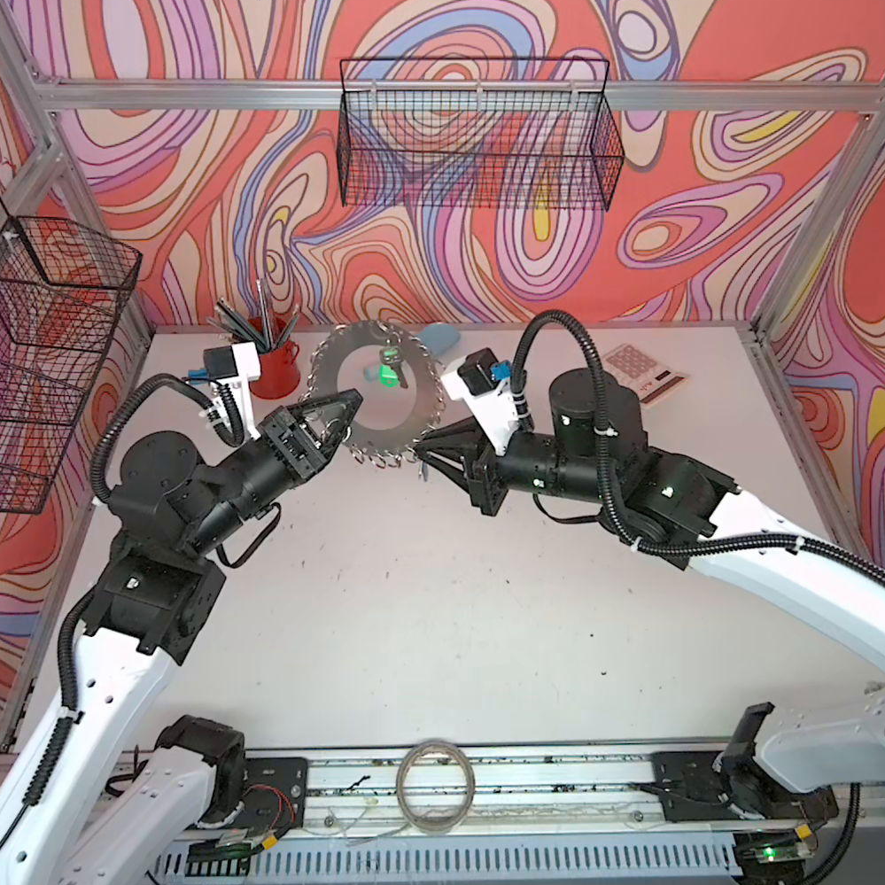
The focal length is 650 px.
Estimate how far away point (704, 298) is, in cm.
125.8
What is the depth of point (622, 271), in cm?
120.1
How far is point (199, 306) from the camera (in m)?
1.244
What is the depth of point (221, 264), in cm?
116.8
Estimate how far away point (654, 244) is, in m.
1.168
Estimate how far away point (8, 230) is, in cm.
82.2
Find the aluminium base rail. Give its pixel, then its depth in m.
(281, 822), 0.719 m
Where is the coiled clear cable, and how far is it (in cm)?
(423, 745), 76.1 cm
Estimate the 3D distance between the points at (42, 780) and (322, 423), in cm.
33.0
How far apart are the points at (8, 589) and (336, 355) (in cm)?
59.6
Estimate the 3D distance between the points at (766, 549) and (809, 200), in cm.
84.5
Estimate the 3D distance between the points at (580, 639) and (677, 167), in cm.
74.3
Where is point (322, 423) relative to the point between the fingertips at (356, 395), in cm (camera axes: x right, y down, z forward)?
-3.0, 2.7, -1.8
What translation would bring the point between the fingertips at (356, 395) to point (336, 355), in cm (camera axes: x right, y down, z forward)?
-2.2, -4.0, 1.2
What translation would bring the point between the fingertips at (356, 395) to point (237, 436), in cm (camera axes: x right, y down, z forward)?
-9.2, 3.4, -8.2
